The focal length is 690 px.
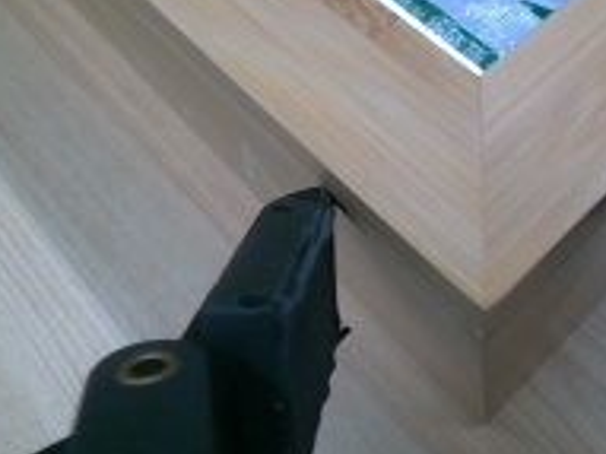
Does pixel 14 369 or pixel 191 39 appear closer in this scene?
pixel 191 39

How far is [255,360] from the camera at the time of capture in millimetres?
71

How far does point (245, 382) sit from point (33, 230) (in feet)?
0.485

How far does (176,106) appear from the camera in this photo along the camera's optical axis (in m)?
0.199

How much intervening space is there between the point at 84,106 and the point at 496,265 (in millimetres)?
166

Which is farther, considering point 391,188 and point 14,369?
point 14,369

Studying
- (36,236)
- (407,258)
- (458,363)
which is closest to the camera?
(407,258)

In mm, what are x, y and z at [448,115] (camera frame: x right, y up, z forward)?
(20, 15, 91)

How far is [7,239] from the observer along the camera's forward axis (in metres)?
0.205

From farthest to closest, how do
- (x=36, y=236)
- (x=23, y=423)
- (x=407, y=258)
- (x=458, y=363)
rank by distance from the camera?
(x=36, y=236)
(x=23, y=423)
(x=458, y=363)
(x=407, y=258)

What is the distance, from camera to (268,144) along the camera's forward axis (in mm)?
98

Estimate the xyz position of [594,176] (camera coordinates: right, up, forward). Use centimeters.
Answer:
(3.7, 0.6, 8.2)

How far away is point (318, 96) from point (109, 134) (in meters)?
0.142

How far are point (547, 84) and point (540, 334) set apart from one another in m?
0.055

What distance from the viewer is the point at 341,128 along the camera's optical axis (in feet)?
0.269

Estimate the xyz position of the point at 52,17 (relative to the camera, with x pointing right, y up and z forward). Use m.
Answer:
(-0.079, 0.068, 0.236)

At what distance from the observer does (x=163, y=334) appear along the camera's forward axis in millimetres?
182

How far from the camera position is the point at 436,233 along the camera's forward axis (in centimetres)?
8.6

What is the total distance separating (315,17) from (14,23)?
0.182 metres

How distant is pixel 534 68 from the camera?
9.0 centimetres

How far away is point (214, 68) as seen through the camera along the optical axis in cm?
9.1

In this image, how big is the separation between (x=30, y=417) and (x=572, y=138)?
0.490ft

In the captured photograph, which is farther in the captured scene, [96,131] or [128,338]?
[96,131]
